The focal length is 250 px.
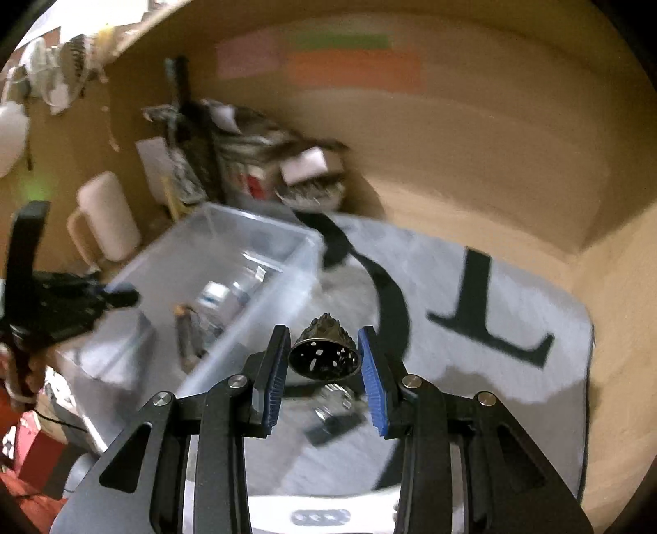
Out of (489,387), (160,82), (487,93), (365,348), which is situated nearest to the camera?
(365,348)

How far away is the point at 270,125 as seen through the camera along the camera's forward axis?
0.38m

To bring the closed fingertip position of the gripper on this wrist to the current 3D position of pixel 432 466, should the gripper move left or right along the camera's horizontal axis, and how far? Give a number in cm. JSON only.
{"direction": "right", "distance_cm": 2.5}

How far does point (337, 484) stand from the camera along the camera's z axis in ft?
0.47

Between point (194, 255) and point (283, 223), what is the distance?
133mm

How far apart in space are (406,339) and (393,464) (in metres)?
0.12

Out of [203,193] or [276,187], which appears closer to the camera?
[203,193]

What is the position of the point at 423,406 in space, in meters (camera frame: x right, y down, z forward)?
(0.030, 0.040, 0.065)

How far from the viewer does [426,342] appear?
233mm

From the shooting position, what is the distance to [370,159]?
36.9 centimetres

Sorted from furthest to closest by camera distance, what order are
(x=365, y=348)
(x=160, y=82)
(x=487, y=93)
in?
1. (x=160, y=82)
2. (x=487, y=93)
3. (x=365, y=348)

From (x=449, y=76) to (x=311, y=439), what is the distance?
0.43m

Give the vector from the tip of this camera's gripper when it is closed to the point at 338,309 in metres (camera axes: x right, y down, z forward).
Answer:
(0.016, 0.002, 0.137)

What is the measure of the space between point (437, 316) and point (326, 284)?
0.13 m

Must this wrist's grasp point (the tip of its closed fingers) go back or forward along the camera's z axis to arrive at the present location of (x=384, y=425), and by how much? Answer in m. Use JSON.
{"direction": "back", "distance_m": 0.063}

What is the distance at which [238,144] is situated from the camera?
13.01 inches

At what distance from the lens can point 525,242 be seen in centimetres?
30.9

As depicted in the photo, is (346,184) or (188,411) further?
(346,184)

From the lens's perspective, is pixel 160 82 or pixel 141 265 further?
pixel 160 82

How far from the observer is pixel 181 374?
20.8 centimetres

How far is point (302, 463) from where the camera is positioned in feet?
0.51

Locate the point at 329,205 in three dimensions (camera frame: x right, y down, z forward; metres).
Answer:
(0.010, -0.100, 0.370)

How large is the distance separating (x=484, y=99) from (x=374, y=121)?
6.66 inches

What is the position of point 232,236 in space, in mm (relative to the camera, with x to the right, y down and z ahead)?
(-113, -45, 302)

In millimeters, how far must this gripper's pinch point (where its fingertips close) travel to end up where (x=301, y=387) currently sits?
102

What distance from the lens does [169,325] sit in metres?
0.25

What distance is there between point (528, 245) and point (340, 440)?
0.39m
